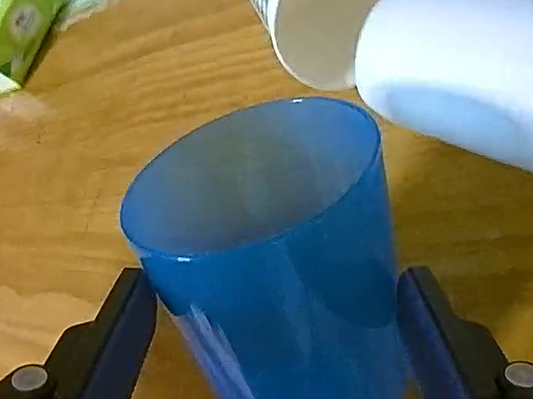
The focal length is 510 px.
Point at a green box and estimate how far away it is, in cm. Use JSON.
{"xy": [0, 50], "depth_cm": 44.5}
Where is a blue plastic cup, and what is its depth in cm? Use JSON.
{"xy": [259, 227], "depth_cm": 9.3}
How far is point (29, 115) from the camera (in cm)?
42.5
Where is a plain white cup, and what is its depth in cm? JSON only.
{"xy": [490, 73], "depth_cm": 14.7}
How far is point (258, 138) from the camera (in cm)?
12.5
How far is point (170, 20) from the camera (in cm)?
36.6
